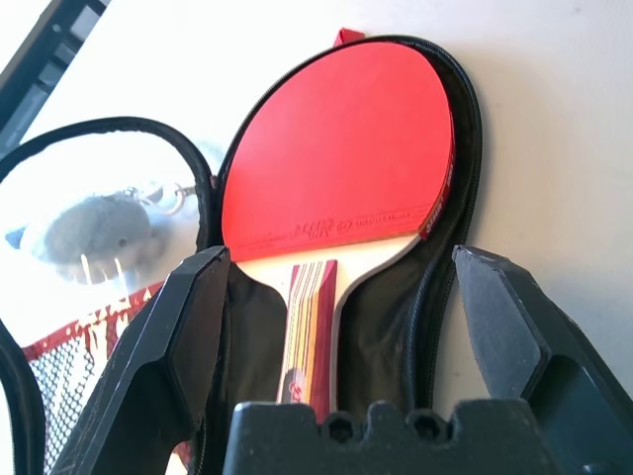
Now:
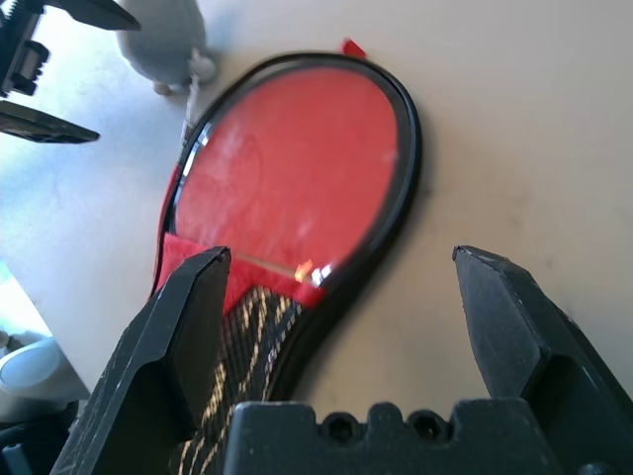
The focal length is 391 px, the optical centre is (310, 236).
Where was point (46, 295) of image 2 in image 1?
out of view
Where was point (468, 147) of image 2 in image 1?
[577, 299]
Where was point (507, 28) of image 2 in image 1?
[564, 99]
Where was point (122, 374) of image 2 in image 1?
on the gripper
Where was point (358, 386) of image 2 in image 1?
out of view
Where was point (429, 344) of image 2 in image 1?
out of view
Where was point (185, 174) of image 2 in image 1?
hidden
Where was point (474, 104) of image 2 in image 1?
[558, 223]
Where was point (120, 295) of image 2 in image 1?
out of view
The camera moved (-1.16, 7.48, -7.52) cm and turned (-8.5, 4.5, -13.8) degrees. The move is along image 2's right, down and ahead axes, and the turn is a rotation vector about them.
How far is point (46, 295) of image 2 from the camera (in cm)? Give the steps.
Same point in image 1: out of view, so can't triangulate
Estimated depth ≈ 31.0 cm
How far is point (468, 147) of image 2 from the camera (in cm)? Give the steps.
Same point in image 1: (577, 299)
Lens distortion: small
Corrected for the turn = (577, 299) rotated by (8.5, -4.5, 13.8) degrees = (515, 293)
Parallax in y = 293 − 147 = 146 px
Pixels from centre = 293 − 236 = 57 px
Depth = (focal length × move down − pixels from centre × move ahead) ÷ parallax = (391 × 7.48 − 57 × (-7.52)) ÷ 146 = (2924.68 − (-428.64)) ÷ 146 = 3353.32 ÷ 146 = 23.0 cm
